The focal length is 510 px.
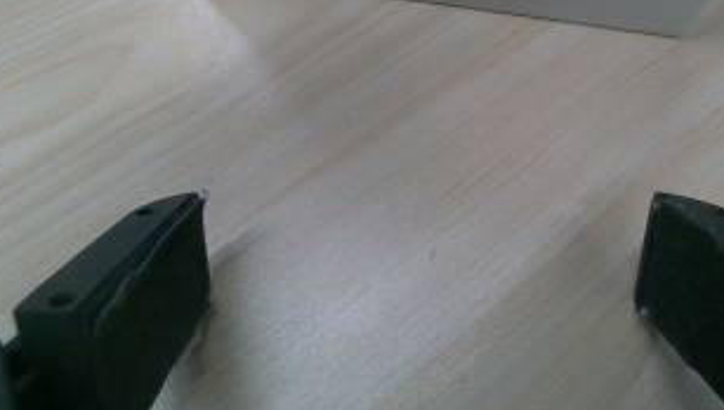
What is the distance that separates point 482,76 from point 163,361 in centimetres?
9.8

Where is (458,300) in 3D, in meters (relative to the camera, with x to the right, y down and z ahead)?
(0.020, 0.019, 0.104)

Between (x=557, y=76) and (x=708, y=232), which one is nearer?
(x=708, y=232)

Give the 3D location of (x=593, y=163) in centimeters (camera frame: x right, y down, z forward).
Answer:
(5.4, -1.0, 11.8)

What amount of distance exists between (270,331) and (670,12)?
0.13 metres

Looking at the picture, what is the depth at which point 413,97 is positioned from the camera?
0.13m

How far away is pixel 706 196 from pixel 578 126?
0.104 ft

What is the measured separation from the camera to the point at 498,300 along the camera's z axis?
10.4 centimetres

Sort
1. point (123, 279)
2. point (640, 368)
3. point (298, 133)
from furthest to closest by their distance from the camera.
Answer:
point (298, 133), point (640, 368), point (123, 279)

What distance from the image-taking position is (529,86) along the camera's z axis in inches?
5.04

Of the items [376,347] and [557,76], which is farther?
[557,76]

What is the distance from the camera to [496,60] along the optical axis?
13.2 centimetres

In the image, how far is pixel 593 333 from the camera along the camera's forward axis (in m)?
0.10

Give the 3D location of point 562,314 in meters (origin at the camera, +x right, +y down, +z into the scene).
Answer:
(0.040, 0.022, 0.103)

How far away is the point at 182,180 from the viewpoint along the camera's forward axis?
0.12 metres

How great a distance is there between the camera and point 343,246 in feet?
0.36

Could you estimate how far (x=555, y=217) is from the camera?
11.2 cm

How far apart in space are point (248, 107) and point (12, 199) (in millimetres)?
56

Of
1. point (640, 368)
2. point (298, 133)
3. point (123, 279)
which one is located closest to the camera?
point (123, 279)

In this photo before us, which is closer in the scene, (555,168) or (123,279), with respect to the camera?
(123,279)

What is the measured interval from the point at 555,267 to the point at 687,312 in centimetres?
3.1

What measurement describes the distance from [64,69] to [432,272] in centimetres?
10.7

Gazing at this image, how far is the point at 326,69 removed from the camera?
5.16 inches
